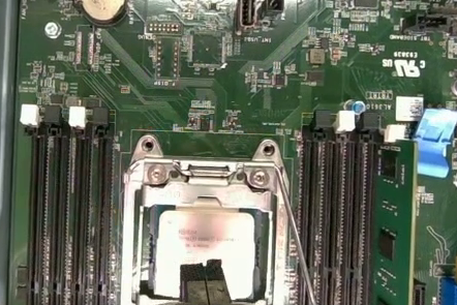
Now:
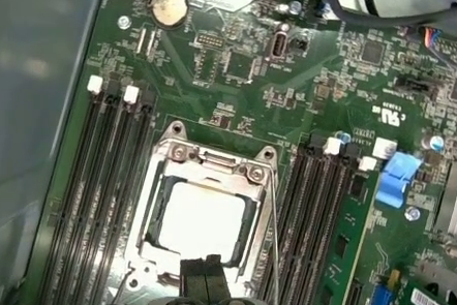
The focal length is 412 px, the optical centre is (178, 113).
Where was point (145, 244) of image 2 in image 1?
[141, 298]
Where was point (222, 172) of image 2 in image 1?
[216, 185]
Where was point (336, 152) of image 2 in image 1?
[352, 127]
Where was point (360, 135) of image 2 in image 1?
[375, 99]
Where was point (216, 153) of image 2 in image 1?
[203, 164]
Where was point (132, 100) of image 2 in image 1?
[81, 124]
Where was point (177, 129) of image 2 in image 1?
[148, 146]
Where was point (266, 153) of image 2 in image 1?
[265, 149]
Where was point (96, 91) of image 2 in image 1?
[34, 123]
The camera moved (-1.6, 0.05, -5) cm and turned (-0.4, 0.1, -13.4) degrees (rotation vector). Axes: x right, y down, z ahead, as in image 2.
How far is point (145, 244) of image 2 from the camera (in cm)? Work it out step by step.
Same point in image 1: (141, 298)
Lens distortion: small
Corrected for the turn = (141, 298) rotated by (0.4, -0.1, 13.4) degrees = (99, 281)
Shift in x = 99 - 145 = -46 px
Pixels from centre = 99 - 178 = -79 px
Depth = (focal length × move right - pixels from centre × move ahead) / shift = (412 × (-1.6) - (-79) × (-5)) / (-46) = (-659.2 - 395) / (-46) = -1054.2 / (-46) = 22.9 cm
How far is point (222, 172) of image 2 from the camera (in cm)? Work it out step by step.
Same point in image 1: (216, 185)
Lens distortion: small
Corrected for the turn = (216, 185) rotated by (0.4, -0.1, 13.4) degrees = (198, 189)
Shift in x = 198 - 222 = -24 px
Pixels from centre = 198 - 178 = 20 px
Depth = (focal length × move right - pixels from centre × move ahead) / shift = (412 × (-1.6) - 20 × (-5)) / (-24) = (-659.2 - (-100)) / (-24) = -559.2 / (-24) = 23.3 cm
